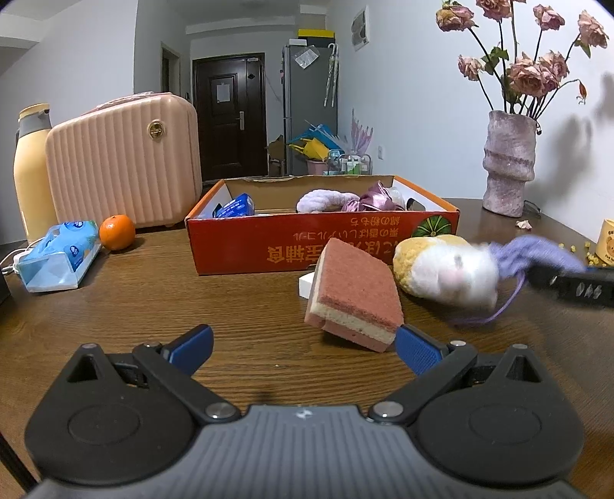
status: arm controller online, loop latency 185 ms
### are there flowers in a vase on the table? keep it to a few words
yes, there are

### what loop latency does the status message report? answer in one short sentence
the loop latency is 185 ms.

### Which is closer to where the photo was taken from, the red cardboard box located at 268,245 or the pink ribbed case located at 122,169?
The red cardboard box

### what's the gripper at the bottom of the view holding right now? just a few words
nothing, it's empty

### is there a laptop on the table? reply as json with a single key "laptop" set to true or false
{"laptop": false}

